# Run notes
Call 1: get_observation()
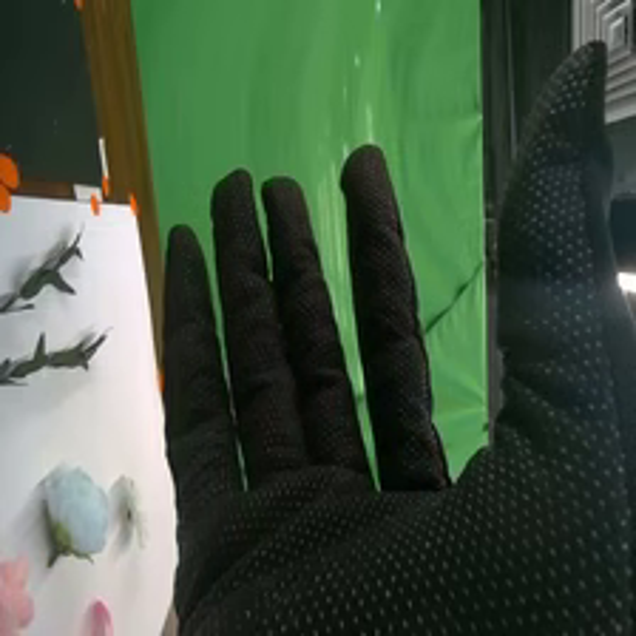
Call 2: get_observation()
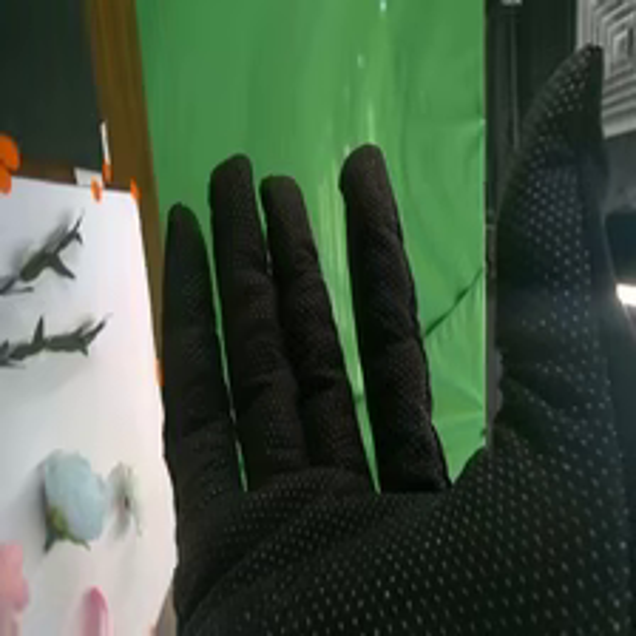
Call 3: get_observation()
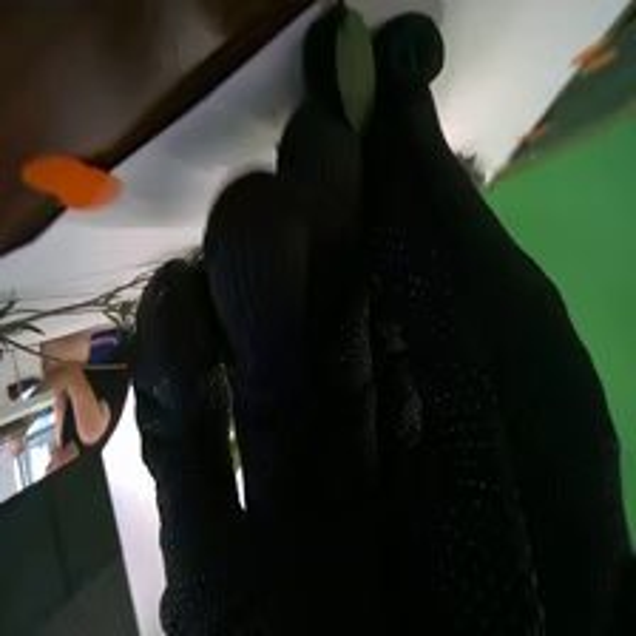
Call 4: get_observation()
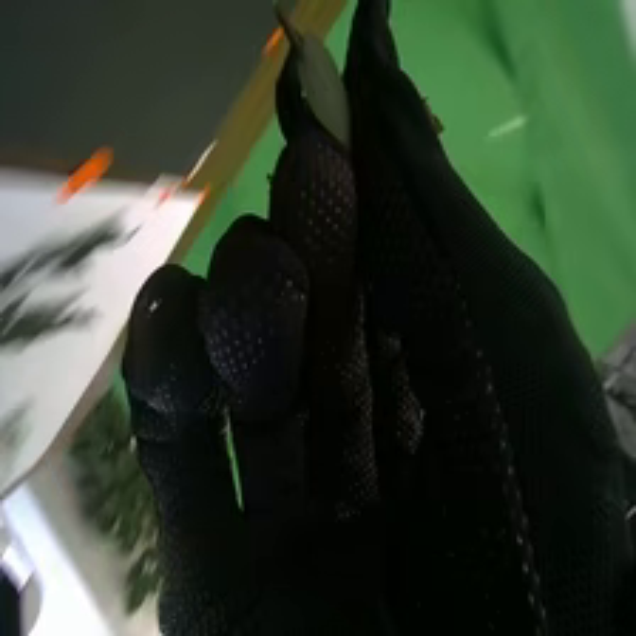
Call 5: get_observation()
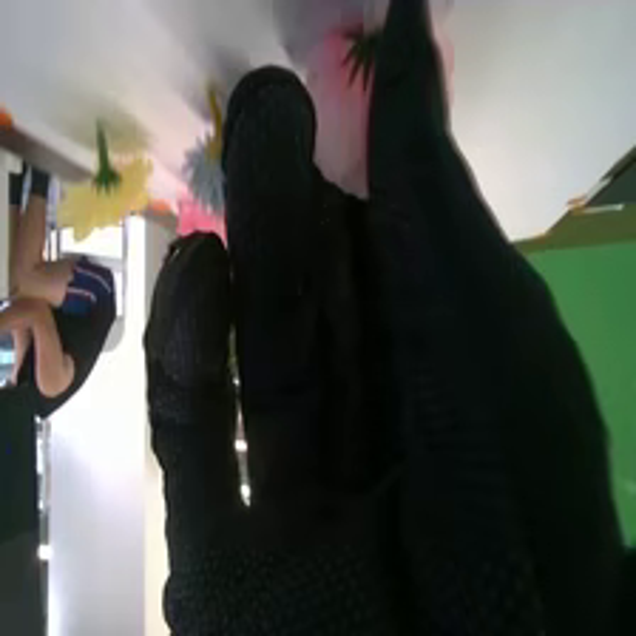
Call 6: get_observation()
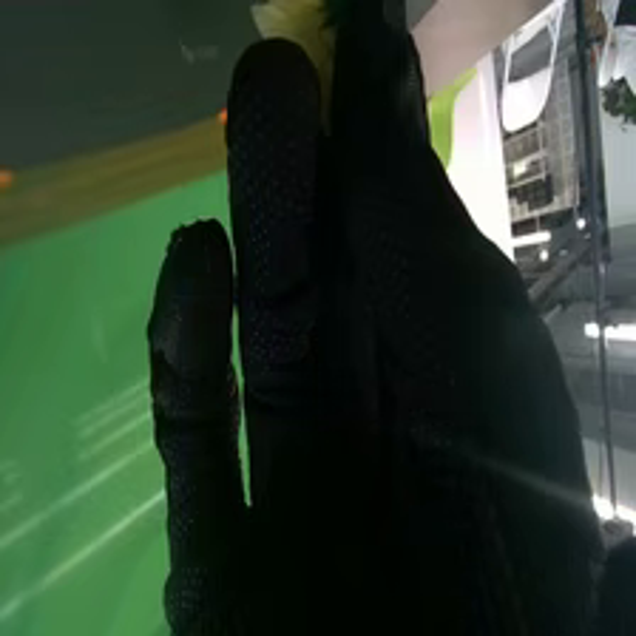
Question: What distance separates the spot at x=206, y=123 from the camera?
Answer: ~26.1 cm

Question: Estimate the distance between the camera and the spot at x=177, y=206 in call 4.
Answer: ~32.7 cm

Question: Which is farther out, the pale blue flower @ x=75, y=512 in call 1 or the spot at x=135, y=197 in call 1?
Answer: the spot at x=135, y=197 in call 1

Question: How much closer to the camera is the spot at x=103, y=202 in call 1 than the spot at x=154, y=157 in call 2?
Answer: 14.0 cm

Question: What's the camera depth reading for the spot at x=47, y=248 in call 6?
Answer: ~32.1 cm

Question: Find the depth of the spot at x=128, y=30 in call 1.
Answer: ~45.6 cm

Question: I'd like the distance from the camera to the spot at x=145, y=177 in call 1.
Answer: ~47.1 cm

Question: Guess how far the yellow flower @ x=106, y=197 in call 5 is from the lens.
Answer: ~15.1 cm

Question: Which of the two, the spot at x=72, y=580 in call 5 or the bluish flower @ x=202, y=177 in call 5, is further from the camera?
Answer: the spot at x=72, y=580 in call 5

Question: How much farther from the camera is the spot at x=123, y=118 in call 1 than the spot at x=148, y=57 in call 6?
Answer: 24.7 cm

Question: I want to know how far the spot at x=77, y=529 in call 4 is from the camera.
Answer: ~254.2 cm

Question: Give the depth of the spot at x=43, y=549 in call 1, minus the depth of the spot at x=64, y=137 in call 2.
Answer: -5.4 cm

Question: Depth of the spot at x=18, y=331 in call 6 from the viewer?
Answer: ~31.4 cm

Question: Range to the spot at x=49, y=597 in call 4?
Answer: ~235.5 cm

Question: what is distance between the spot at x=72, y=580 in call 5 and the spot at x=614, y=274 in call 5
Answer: ~361.5 cm

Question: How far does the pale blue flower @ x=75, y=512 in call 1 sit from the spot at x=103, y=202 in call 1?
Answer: ~19.5 cm

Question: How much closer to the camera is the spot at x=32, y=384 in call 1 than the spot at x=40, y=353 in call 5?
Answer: 169.6 cm

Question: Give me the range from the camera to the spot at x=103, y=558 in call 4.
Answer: ~260.2 cm

